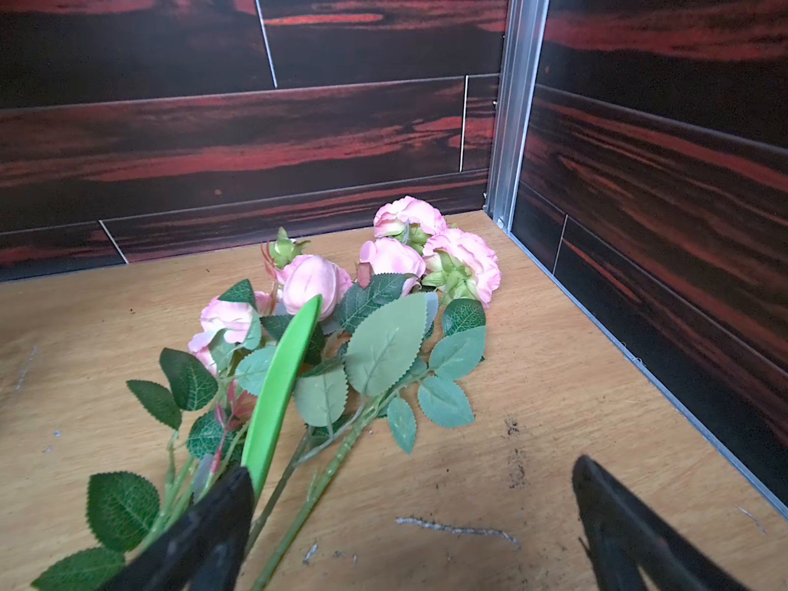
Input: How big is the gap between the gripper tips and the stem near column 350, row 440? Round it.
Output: about 12 centimetres
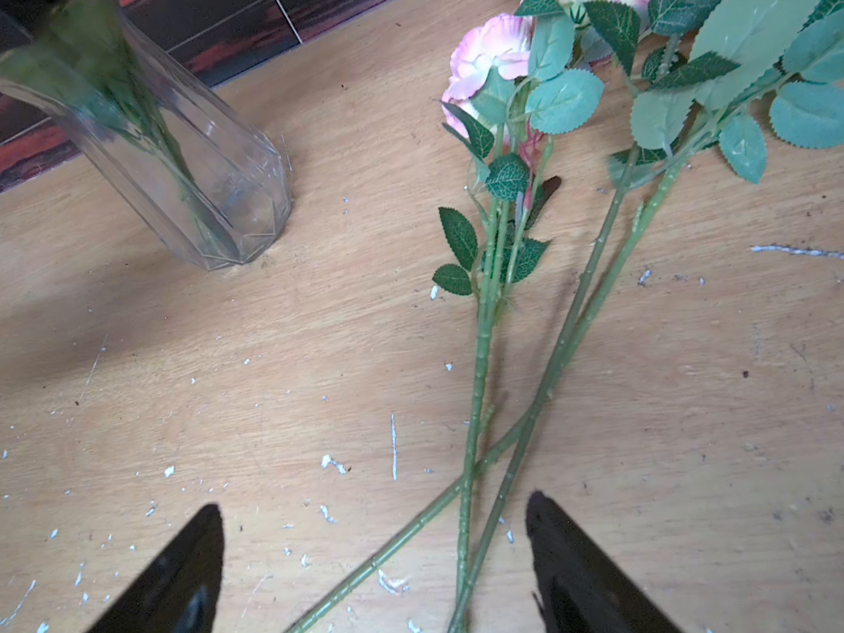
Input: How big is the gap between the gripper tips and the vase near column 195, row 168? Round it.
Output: about 25 centimetres
